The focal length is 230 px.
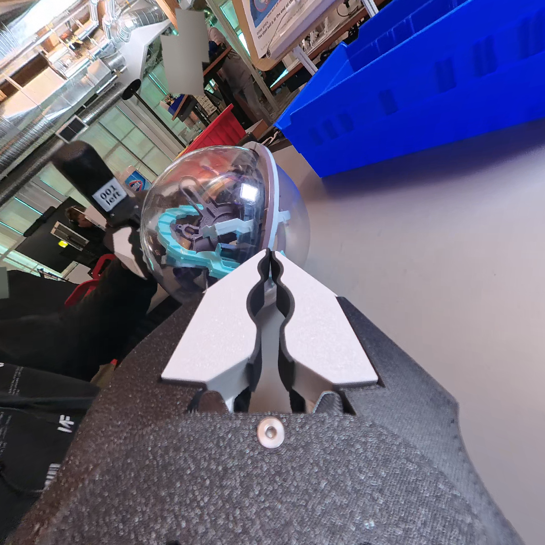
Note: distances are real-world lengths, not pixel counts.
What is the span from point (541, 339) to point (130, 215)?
0.378m

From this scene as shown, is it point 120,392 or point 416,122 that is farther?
point 416,122

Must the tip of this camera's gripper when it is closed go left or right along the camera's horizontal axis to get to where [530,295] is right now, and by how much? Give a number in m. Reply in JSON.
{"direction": "right", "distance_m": 0.138}

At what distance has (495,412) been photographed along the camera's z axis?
10.6 cm

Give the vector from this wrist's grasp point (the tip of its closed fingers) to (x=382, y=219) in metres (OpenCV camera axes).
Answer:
(0.108, -0.038, 0.072)

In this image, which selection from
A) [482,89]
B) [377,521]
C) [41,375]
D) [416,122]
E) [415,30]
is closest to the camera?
[377,521]

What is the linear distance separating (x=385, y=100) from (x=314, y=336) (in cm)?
25.4

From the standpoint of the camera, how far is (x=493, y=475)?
0.315 feet

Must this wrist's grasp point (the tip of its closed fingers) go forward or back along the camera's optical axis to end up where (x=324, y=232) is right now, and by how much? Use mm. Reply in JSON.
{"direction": "forward", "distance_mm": 119}

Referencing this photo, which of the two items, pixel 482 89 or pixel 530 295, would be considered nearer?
pixel 530 295

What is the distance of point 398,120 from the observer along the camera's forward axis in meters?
0.230

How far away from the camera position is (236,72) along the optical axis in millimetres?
3119

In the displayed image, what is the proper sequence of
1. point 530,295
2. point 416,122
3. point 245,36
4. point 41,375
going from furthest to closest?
1. point 245,36
2. point 41,375
3. point 416,122
4. point 530,295

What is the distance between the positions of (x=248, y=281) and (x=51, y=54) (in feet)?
21.288

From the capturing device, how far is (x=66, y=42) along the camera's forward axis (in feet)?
13.000

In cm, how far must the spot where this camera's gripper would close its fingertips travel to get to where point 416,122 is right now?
20.7

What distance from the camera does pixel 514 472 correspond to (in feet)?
0.306

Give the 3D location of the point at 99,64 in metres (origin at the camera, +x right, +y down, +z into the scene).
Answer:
(-3.666, -4.413, 4.853)

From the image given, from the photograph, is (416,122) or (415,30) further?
(415,30)

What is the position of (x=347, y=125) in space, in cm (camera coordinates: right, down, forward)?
(8.6, -16.7, 26.0)

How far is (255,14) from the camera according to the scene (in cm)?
43.9

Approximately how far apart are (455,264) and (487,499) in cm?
14.8

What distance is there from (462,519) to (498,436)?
97 millimetres

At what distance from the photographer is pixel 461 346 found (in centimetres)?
12.8

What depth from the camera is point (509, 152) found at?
18.1 centimetres

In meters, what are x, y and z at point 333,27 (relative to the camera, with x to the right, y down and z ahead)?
(0.419, -1.683, 1.573)

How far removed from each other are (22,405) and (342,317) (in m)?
0.336
